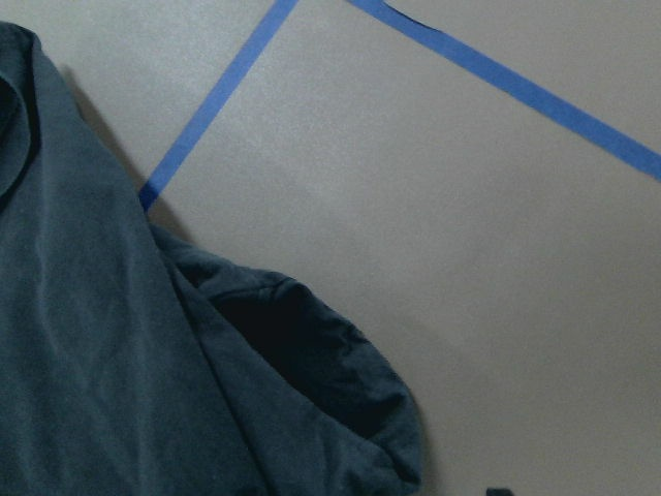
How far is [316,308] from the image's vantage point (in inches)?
7.84

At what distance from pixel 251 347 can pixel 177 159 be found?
101 mm

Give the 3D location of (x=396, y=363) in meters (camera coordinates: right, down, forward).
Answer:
(0.027, 0.049, 0.200)

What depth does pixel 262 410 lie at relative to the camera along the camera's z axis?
0.613ft

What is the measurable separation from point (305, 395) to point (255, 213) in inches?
3.31

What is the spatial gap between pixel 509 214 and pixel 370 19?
4.40 inches

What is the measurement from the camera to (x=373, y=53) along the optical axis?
0.727 feet

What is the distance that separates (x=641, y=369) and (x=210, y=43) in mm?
240

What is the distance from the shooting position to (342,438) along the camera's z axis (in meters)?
0.18

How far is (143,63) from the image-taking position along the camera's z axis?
24.5 centimetres

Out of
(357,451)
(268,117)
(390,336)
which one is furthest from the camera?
(268,117)

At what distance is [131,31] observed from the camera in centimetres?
24.9

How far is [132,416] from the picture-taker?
19.1 centimetres

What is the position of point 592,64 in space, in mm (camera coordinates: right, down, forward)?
(111, -77, 202)

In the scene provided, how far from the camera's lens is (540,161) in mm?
201

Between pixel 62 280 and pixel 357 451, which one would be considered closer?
pixel 357 451

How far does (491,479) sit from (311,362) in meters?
0.08

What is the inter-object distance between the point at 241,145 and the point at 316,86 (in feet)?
0.15

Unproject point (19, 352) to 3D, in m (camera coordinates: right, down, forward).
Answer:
(-0.135, 0.046, 0.206)

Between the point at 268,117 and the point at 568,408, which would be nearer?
the point at 568,408

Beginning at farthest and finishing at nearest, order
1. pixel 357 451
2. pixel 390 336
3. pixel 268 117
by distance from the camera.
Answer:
pixel 268 117 > pixel 390 336 > pixel 357 451

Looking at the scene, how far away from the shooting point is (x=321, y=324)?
0.652 feet

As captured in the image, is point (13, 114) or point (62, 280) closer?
point (62, 280)
